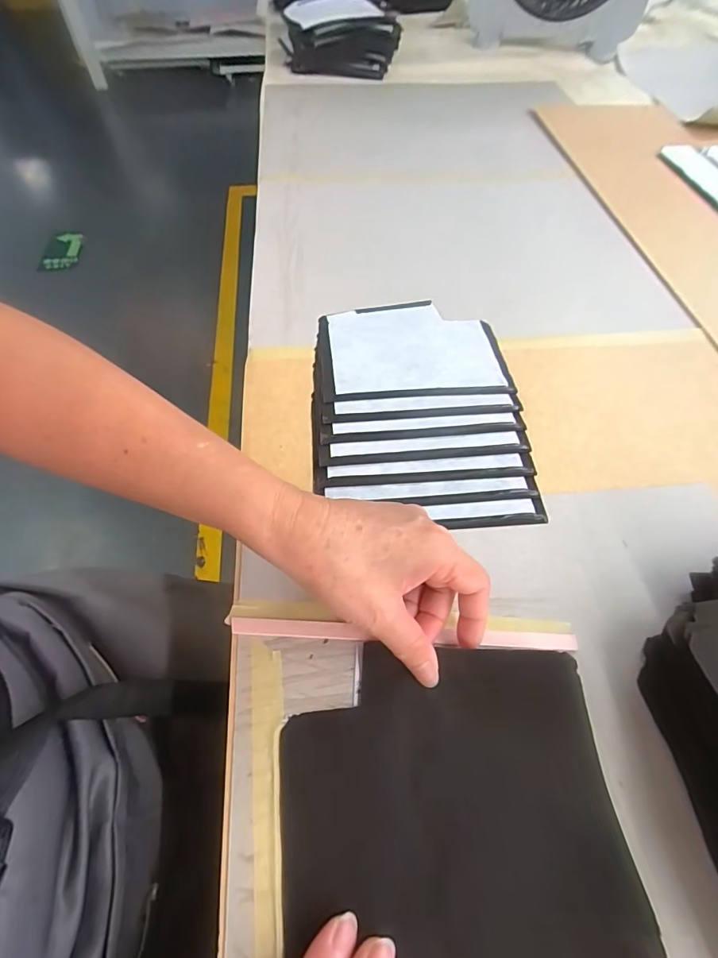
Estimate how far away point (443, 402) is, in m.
0.394
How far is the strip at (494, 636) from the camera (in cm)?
29.0
